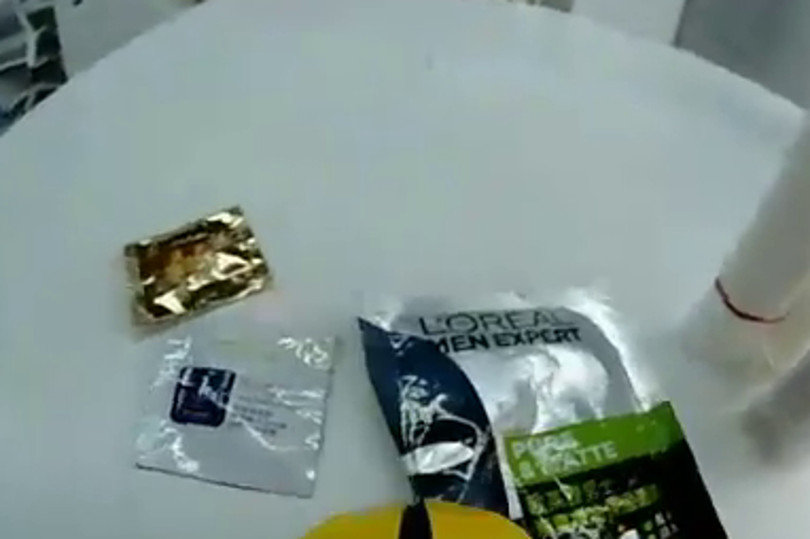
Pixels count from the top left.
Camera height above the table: 0.138 m
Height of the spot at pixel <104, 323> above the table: 0.000 m
